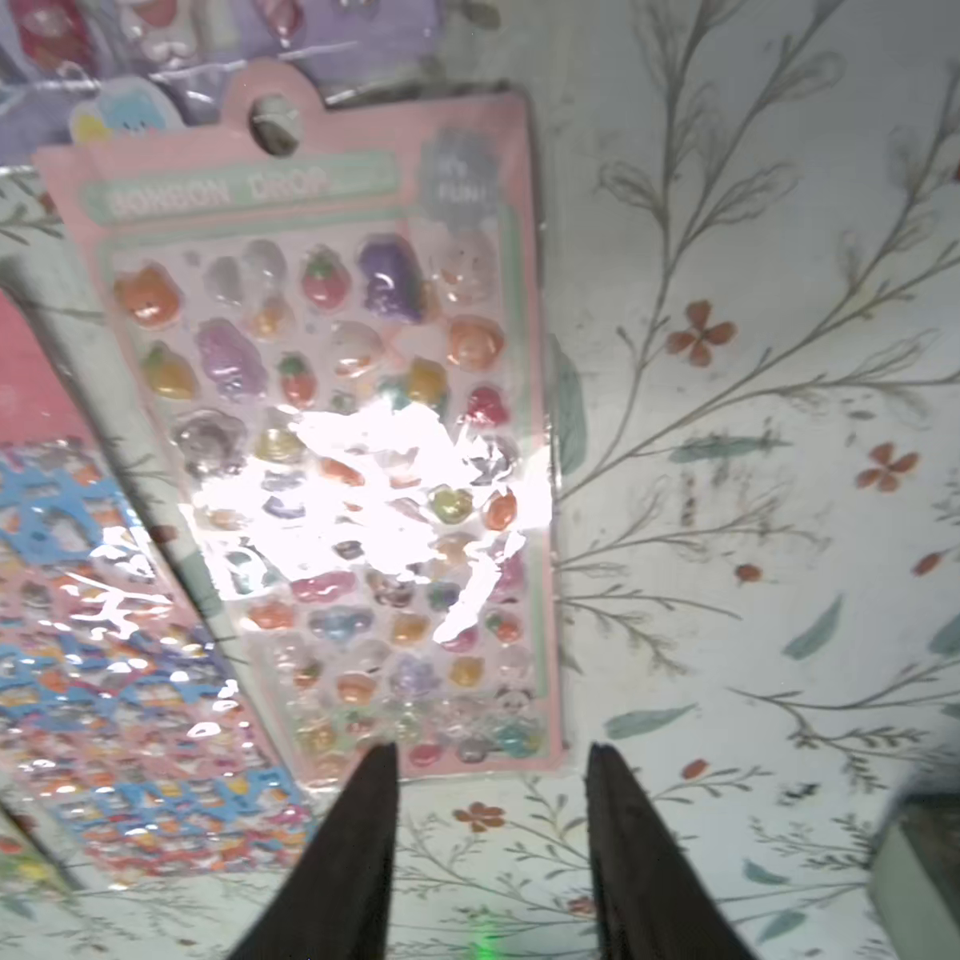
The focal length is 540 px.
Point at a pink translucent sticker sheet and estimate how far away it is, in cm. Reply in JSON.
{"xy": [318, 285], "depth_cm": 11.6}
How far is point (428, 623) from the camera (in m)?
0.161
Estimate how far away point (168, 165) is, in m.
0.105
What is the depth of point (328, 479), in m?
0.138
